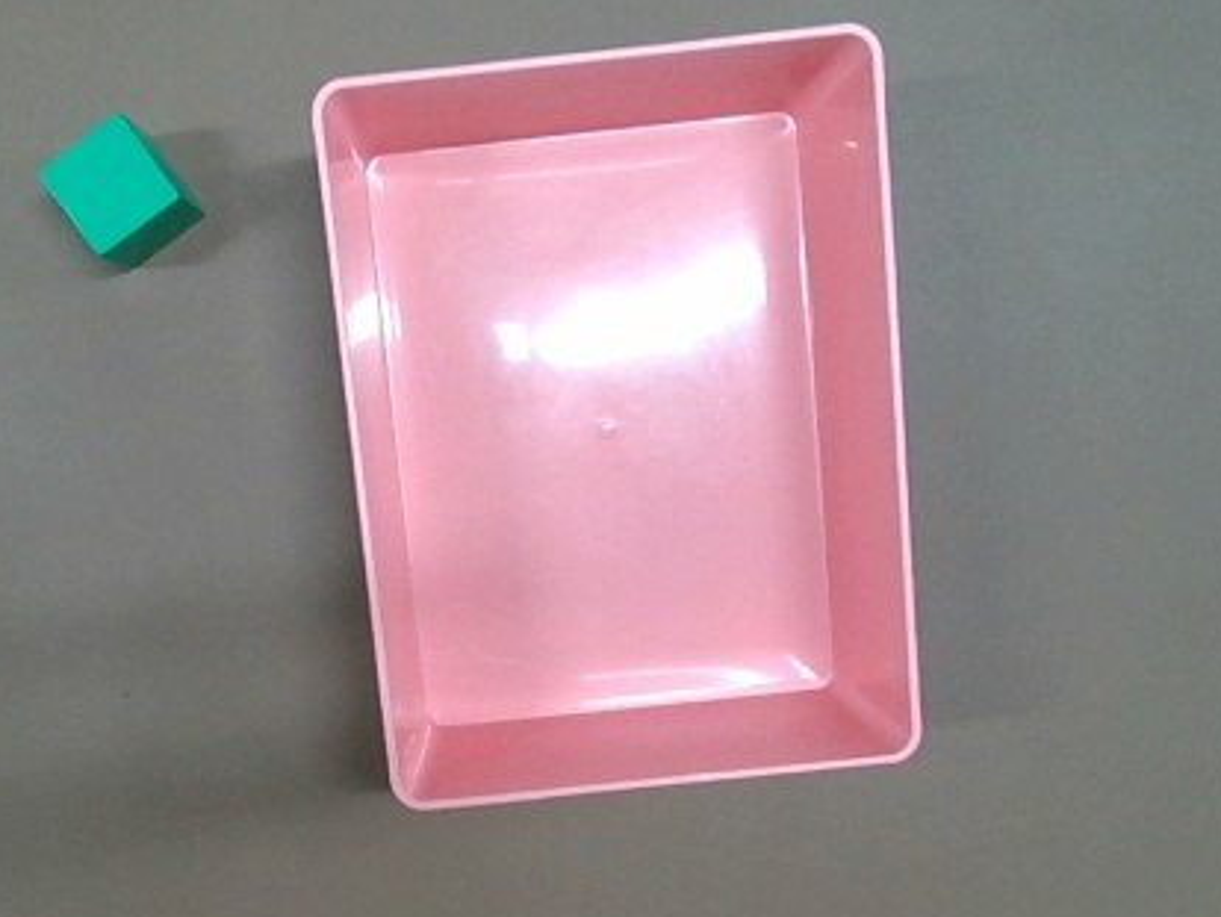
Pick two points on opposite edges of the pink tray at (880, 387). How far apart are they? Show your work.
Actual size ≈ 32.2 cm
Opposite edges: (594, 56), (670, 783)
Apparent size = √((670 − 594)² + (783 − 56)²) = 731 px
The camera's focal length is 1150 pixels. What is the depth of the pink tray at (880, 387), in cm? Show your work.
Depth = focal length × actual size / apparent size = 1150 × 32.2 / 731 = 50.7 cm
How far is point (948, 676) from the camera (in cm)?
60.7
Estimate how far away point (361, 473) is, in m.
0.499
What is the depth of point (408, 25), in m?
0.565
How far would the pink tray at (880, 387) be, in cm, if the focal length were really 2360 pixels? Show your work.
Depth = focal length × actual size / apparent size = 2360 × 32.2 / 731 = 104.0 cm
